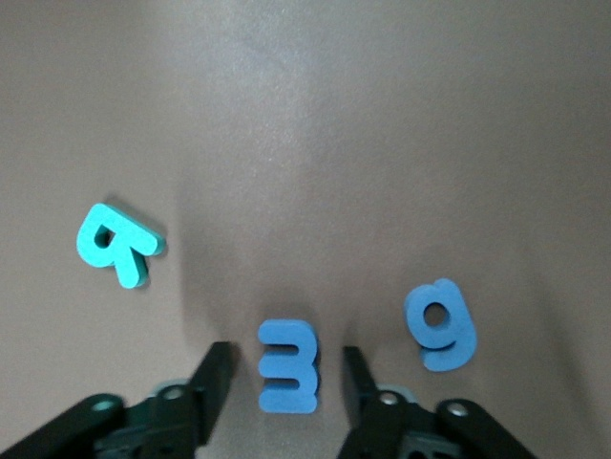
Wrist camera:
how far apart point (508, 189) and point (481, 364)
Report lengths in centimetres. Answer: About 7.1 cm apart.
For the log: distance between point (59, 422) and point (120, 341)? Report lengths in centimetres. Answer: Somewhere around 6.6 cm.
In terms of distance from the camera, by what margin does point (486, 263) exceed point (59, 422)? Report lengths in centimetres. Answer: I'd say 4.9 cm.
